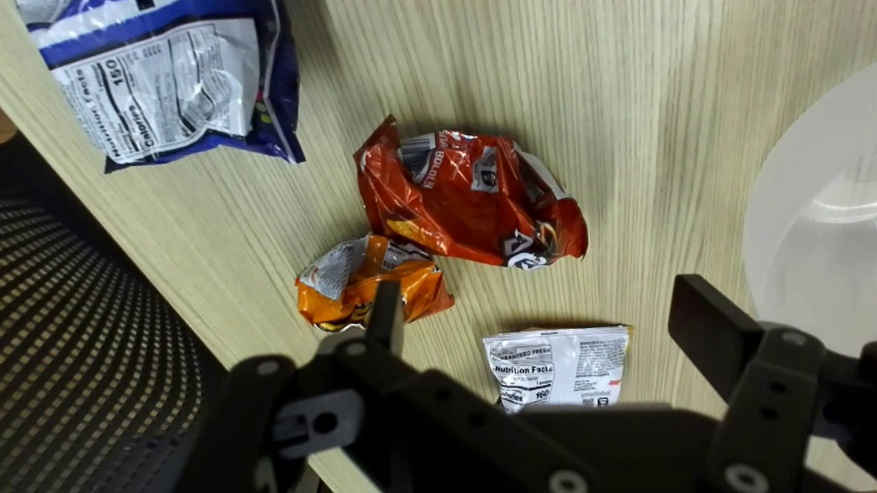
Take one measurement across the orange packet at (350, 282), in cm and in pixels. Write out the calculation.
Physical span ≈ 9.3 cm
Edges: (298, 290), (440, 271)
Span in the image = sqrt((440 - 298)^2 + (290 - 271)^2) = 143 px
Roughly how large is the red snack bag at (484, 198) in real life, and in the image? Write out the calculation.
Physical span ≈ 12.3 cm
Edges: (358, 174), (582, 217)
Span in the image = sqrt((582 - 358)^2 + (217 - 174)^2) = 228 px
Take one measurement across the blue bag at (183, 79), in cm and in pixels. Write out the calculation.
Physical span ≈ 11.8 cm
Edges: (60, 86), (298, 73)
Span in the image = sqrt((298 - 60)^2 + (86 - 73)^2) = 238 px
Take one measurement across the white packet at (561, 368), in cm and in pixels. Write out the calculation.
Physical span ≈ 10.5 cm
Edges: (493, 373), (622, 364)
Span in the image = sqrt((622 - 493)^2 + (373 - 364)^2) = 129 px
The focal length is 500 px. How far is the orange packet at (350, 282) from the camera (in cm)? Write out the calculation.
Depth = focal length * physical span / span in the image = 500 * 9.3 / 143 = 32.5 cm
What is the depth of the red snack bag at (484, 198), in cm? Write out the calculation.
Depth = focal length * physical span / span in the image = 500 * 12.3 / 228 = 27.0 cm
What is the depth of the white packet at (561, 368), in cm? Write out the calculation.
Depth = focal length * physical span / span in the image = 500 * 10.5 / 129 = 40.7 cm
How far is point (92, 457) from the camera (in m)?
0.552
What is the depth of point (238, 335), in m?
0.431
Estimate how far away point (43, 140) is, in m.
0.315
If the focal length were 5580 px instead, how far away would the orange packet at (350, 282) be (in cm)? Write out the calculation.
Depth = focal length * physical span / span in the image = 5580 * 9.3 / 143 = 362.9 cm
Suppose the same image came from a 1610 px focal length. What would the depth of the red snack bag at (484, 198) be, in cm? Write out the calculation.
Depth = focal length * physical span / span in the image = 1610 * 12.3 / 228 = 86.9 cm
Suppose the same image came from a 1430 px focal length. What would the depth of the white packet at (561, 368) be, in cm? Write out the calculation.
Depth = focal length * physical span / span in the image = 1430 * 10.5 / 129 = 116.4 cm
